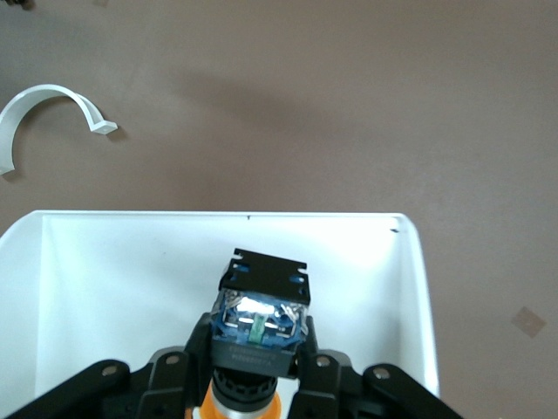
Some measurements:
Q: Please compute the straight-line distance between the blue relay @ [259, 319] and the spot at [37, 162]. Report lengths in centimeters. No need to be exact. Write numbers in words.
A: Fifty centimetres.
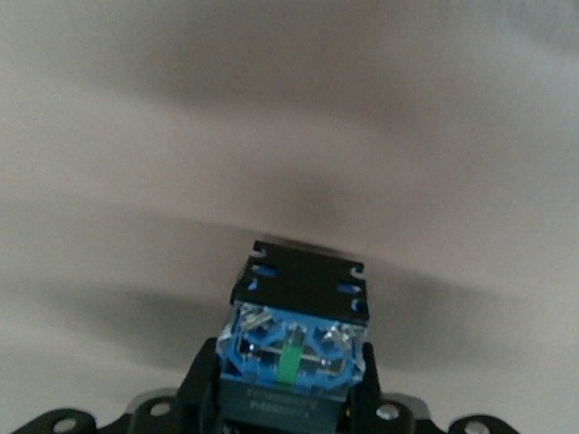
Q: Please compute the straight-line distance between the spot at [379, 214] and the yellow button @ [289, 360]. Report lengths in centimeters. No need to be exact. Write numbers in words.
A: Five centimetres.
